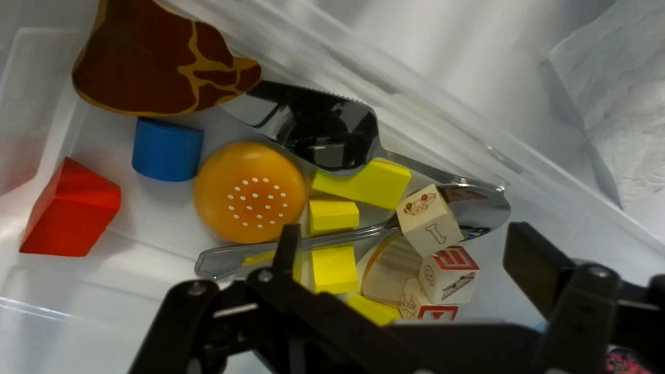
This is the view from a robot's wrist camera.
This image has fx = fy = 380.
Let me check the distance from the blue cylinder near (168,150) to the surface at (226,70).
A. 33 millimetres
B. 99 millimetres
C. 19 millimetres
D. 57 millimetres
D.
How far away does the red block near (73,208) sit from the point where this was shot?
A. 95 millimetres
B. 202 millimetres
B.
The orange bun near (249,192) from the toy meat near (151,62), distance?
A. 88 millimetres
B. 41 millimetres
A.
